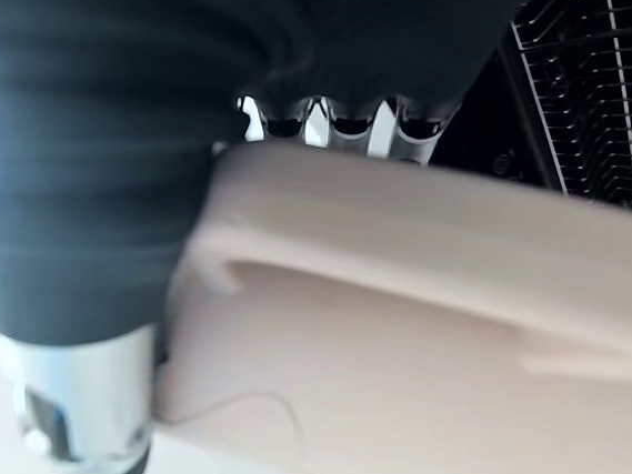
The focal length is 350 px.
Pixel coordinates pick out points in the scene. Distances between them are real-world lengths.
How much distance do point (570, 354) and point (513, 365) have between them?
0.033 ft

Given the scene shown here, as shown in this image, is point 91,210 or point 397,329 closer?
point 91,210

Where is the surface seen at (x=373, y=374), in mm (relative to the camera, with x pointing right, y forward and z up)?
(12, 75, -30)

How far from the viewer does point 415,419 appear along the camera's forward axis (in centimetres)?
7.6

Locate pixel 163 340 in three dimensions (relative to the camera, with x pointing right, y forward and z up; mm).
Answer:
(-34, 77, -23)

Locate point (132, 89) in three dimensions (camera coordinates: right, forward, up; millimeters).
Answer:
(-25, 49, 20)

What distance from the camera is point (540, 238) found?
0.207ft

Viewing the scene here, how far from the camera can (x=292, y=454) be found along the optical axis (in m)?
0.078

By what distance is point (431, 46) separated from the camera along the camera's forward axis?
0.235ft

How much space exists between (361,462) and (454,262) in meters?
0.051

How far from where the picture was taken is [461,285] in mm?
62

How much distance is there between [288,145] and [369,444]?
6.7 centimetres

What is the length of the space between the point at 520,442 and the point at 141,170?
92 millimetres

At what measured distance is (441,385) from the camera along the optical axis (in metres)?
0.075

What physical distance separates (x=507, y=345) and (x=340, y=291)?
3.6 centimetres

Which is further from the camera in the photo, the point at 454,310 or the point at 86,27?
the point at 454,310

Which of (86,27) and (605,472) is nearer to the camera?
(86,27)

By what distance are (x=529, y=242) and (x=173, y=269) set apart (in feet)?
0.209

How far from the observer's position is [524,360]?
7.2cm

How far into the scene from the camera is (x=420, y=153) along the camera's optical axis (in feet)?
0.404

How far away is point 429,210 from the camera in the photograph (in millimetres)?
63
